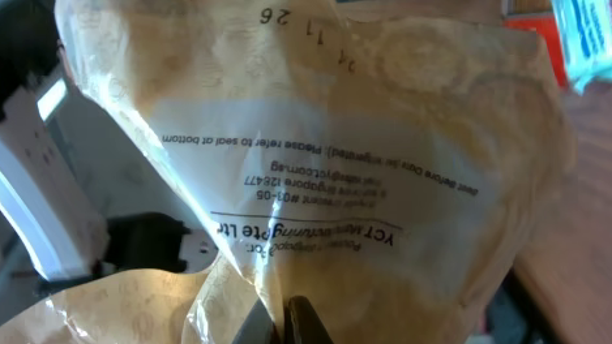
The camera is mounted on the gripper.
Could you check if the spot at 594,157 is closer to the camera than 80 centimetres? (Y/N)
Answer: Y
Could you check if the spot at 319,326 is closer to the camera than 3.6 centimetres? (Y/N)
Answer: N
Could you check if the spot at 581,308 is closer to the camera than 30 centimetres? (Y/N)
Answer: N
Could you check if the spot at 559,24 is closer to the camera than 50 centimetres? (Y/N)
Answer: Y
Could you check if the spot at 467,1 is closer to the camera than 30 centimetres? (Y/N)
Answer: N
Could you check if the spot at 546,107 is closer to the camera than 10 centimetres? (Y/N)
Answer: N
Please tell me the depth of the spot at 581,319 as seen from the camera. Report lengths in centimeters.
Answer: 38.5
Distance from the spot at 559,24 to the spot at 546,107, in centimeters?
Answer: 21.6
